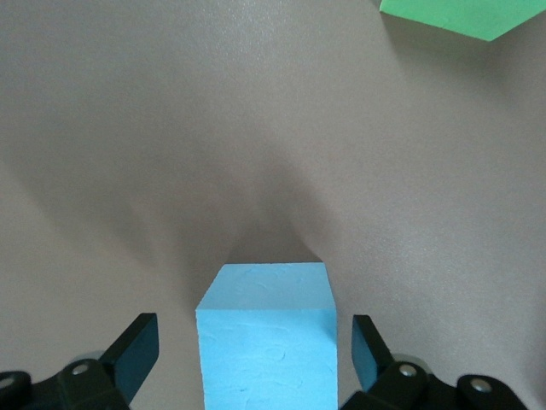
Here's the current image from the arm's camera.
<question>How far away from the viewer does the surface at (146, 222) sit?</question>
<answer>About 200 millimeters</answer>
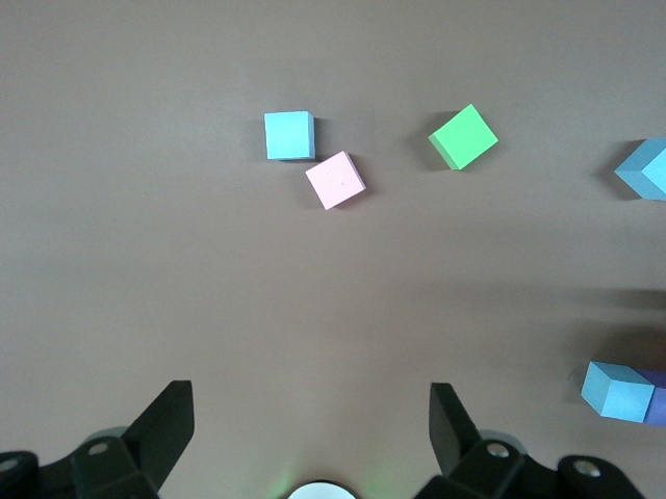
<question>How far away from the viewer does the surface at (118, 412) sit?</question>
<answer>About 737 millimeters</answer>
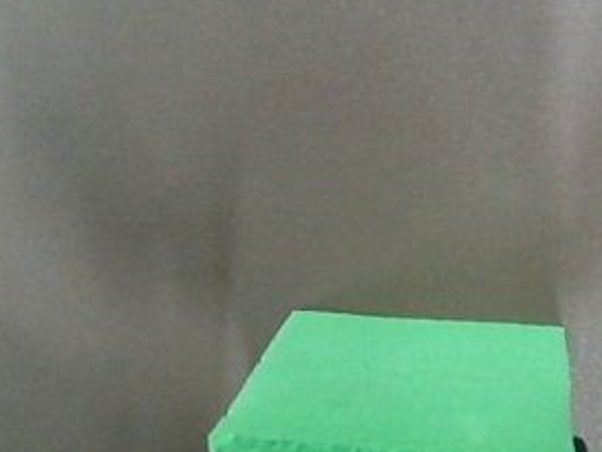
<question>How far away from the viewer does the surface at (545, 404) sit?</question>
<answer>About 144 millimeters</answer>
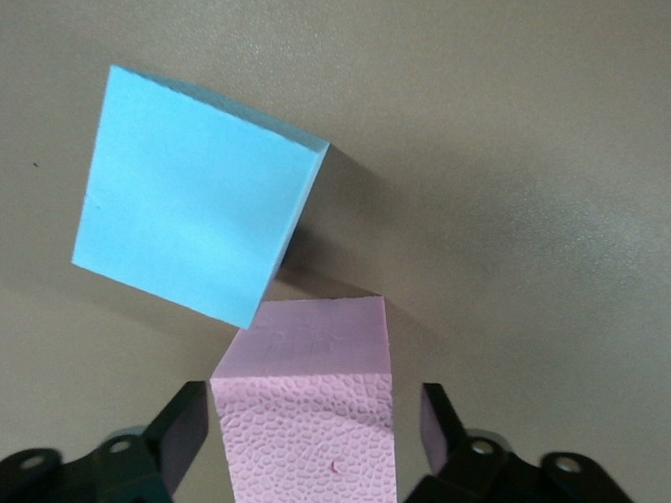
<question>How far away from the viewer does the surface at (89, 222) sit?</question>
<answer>About 120 millimeters</answer>
